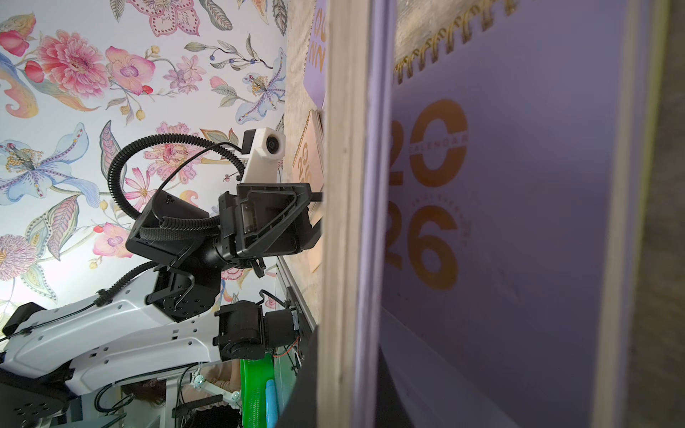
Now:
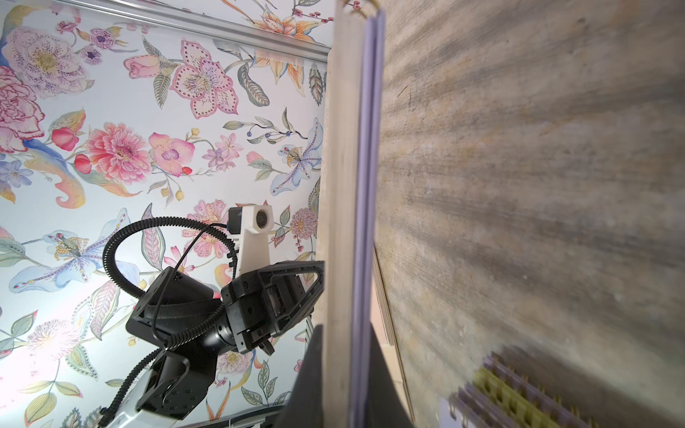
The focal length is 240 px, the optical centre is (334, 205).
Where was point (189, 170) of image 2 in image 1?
[150, 89]
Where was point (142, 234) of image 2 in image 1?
[101, 153]
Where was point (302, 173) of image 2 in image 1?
[268, 103]
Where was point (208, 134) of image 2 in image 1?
[168, 54]
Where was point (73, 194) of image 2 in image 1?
[25, 103]
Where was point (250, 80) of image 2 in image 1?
[212, 2]
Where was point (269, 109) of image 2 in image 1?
[232, 34]
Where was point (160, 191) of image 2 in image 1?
[120, 109]
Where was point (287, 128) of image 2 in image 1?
[251, 56]
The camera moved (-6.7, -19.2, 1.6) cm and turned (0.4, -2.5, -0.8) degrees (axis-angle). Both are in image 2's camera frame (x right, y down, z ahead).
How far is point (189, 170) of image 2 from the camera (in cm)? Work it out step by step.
Same point in image 1: (150, 89)
Lens distortion: small, but non-square pixels can throw off triangulation
Depth ≈ 61.2 cm
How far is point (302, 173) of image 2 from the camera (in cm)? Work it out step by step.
Same point in image 1: (268, 103)
Lens distortion: small, but non-square pixels can throw off triangulation
Depth ≈ 70.4 cm
